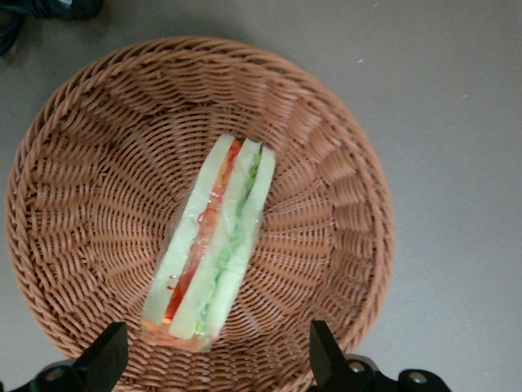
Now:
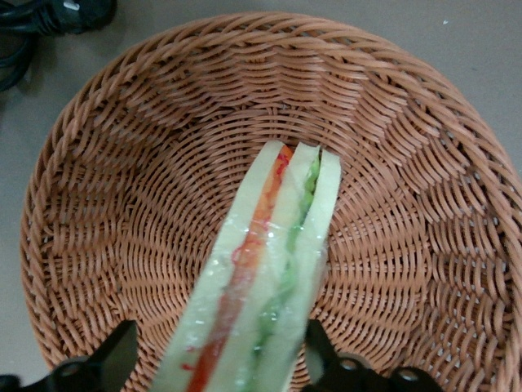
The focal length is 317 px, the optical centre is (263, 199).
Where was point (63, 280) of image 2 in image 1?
[41, 230]
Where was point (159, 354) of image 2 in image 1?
[119, 297]
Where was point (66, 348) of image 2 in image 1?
[42, 285]
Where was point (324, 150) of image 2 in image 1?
[264, 146]
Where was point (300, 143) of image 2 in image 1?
[247, 139]
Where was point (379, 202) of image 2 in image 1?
[301, 189]
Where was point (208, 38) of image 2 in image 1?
[181, 53]
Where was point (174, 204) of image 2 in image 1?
[141, 176]
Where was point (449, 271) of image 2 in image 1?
[344, 242]
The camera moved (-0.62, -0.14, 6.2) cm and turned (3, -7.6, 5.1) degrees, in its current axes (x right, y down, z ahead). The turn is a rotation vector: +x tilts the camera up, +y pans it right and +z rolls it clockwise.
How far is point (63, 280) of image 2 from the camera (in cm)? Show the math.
Match in image 1: (41, 230)
Lens distortion: small
Corrected for the turn = (41, 230) rotated by (-3, 7.6, -5.1) degrees = (101, 260)
Shift in x = 101 − 63 = 38 px
Pixels from centre = 101 − 263 = -162 px
Depth = (focal length × move right − pixels from centre × move ahead) ÷ shift = (317 × (-0.62) − (-162) × 6.2) ÷ 38 = (-196.54 − (-1004.4)) ÷ 38 = 807.86 ÷ 38 = 21.3 cm
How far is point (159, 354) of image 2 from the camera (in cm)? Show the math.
Match in image 1: (119, 297)
Lens distortion: small
Corrected for the turn = (119, 297) rotated by (-3, 7.6, -5.1) degrees = (174, 321)
Shift in y = 321 − 354 = -33 px
Pixels from centre = 321 − 199 = 122 px
Depth = (focal length × move down − pixels from centre × move ahead) ÷ shift = (317 × (-0.14) − 122 × 6.2) ÷ (-33) = (-44.38 − 756.4) ÷ (-33) = -800.78 ÷ (-33) = 24.3 cm
